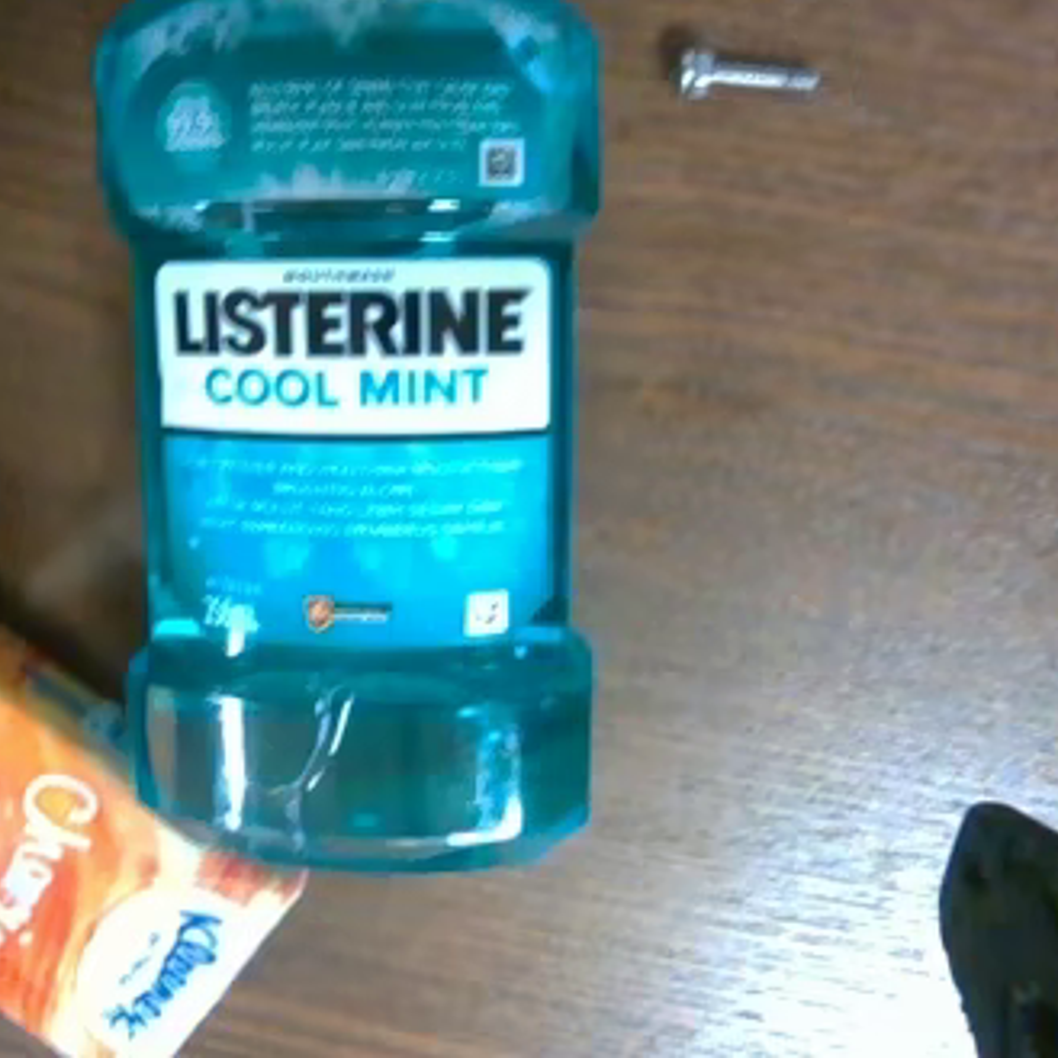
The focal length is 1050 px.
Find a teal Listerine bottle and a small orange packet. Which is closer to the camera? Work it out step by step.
Teal Listerine bottle: pixel (348, 94), depth ≈ 13.8 cm
Small orange packet: pixel (104, 924), depth ≈ 18.0 cm
Depths: 13.8 < 18.0
Closer: teal Listerine bottle
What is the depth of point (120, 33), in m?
0.148
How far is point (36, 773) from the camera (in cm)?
17.8
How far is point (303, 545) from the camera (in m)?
0.154
